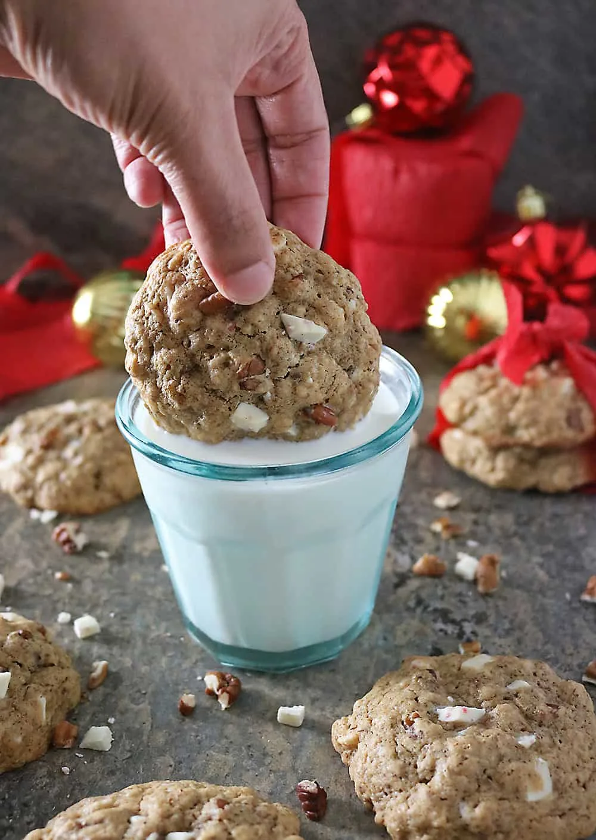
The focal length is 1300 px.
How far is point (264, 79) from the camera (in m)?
0.419
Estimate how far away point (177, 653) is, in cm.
45.2
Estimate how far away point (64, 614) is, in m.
0.466
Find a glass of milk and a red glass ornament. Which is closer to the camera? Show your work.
Glass of milk: pixel (277, 526), depth ≈ 41.0 cm
Red glass ornament: pixel (418, 79), depth ≈ 56.5 cm
Depths: 41.0 < 56.5
Answer: glass of milk
